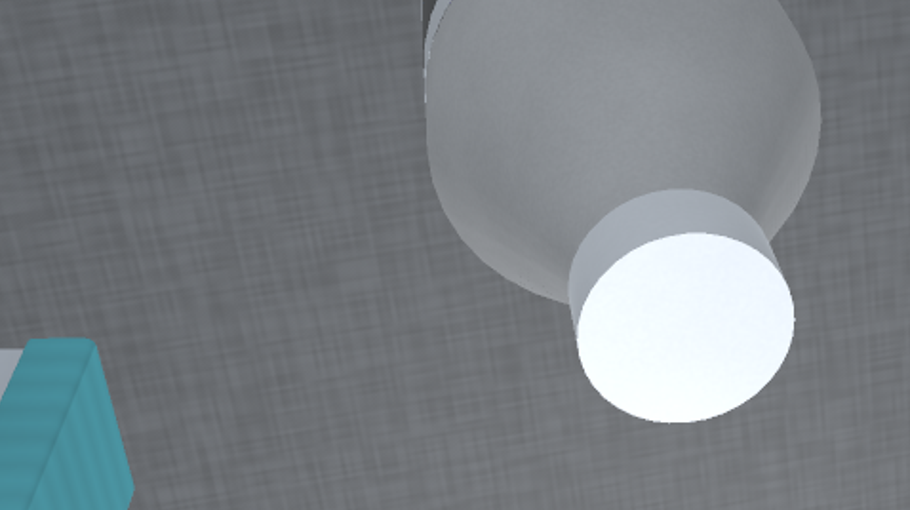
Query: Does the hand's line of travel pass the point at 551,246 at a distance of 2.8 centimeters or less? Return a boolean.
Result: false
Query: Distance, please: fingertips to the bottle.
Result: I estimate 12.3 centimeters.
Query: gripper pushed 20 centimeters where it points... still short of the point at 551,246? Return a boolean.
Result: false
